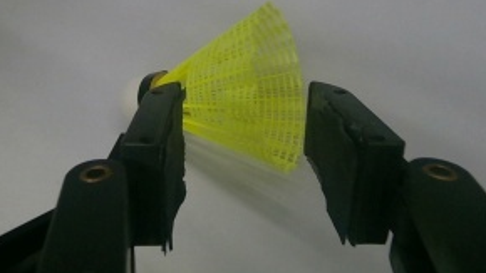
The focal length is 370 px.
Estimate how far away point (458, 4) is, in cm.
17.6
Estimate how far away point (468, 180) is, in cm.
6.6
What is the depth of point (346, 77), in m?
0.17
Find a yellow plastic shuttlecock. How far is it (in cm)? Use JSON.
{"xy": [240, 74], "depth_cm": 13.2}
